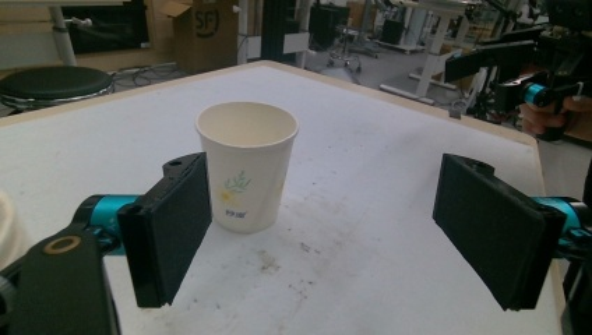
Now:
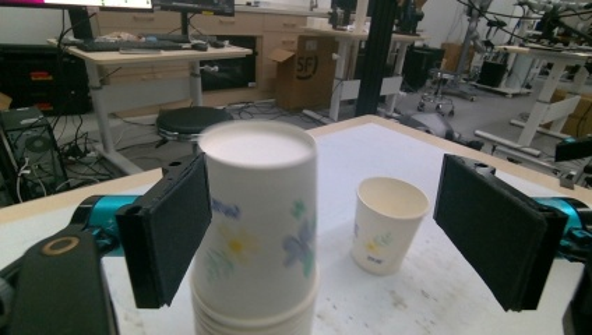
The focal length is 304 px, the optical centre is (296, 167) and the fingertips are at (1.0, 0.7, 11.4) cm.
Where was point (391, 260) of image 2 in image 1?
[257, 210]
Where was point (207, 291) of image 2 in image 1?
out of view
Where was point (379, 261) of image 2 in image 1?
[240, 215]
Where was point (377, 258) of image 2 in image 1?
[238, 211]
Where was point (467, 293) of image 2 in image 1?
[356, 237]
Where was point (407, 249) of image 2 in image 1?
[279, 192]
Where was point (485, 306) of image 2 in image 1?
[375, 248]
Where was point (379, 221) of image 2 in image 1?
[226, 157]
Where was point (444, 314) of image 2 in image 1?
[327, 269]
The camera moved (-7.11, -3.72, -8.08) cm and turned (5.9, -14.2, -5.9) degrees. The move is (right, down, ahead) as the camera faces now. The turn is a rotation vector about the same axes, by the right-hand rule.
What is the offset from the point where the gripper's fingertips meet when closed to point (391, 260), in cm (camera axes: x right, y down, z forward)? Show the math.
In image 1: (257, 210)
Lens distortion: small
Without the rotation = (257, 210) rotated by (-5.9, 14.2, 5.9) degrees = (327, 242)
Shift in x = 327 - 391 = -64 px
Pixels from centre = 327 - 296 = 31 px
Depth = (focal length * move right - pixels from centre * move ahead) / shift = (304 * (-7.11) - 31 * (-8.08)) / (-64) = (-2161.44 - (-250.48)) / (-64) = -1910.96 / (-64) = 29.9 cm
Right of the camera = (x - centre x) * depth / focal length = (391 - 296) * 29.9 / 304 = 9.3 cm
Down from the camera = (y - centre y) * depth / focal length = (260 - 167) * 29.9 / 304 = 9.1 cm
From the fingertips = (right, down, depth) - fingertips = (9.3, 9.1, 29.9) - (1.0, 0.7, 11.4) = (8.3, 8.4, 18.5) cm
Would the fingertips close on that exact spot? no
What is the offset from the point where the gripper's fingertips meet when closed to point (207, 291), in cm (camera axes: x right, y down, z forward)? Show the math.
In image 1: out of view, so can't triangulate
Depth: about 14.6 cm
Right of the camera = (x - centre x) * depth / focal length = (207 - 296) * 14.6 / 304 = -4.3 cm
Down from the camera = (y - centre y) * depth / focal length = (291 - 167) * 14.6 / 304 = 6.0 cm
From the fingertips = (right, down, depth) - fingertips = (-4.3, 6.0, 14.6) - (1.0, 0.7, 11.4) = (-5.3, 5.3, 3.2) cm
Would the fingertips close on that exact spot? no
